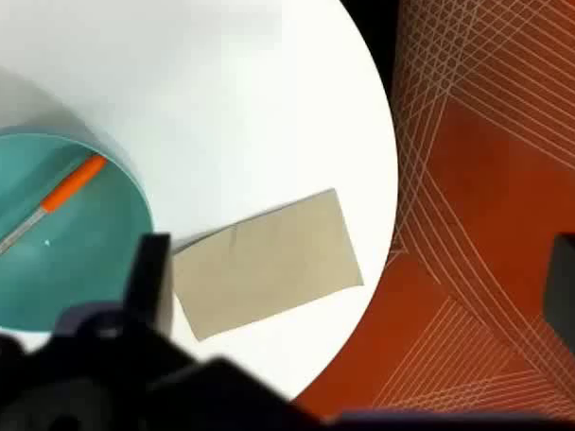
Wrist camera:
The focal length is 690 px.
Quick one: depth of point (377, 235)? Roughly is fine. Write numbers in words.
Answer: Sixty-five centimetres.
Taking 87 centimetres as the threshold, is point (248, 93) beyond it from the camera? True or false?
Answer: False.
Say the depth of point (497, 374). Roughly is fine. Write numbers in words.
Answer: One hundred fourteen centimetres.
Depth-wise, point (255, 84) or point (322, 297): which comes first?
Answer: Point (255, 84).
Find the distance between point (37, 178) and the camera. Roughly is fine. Write numbers in words.
Answer: Fifty-four centimetres.
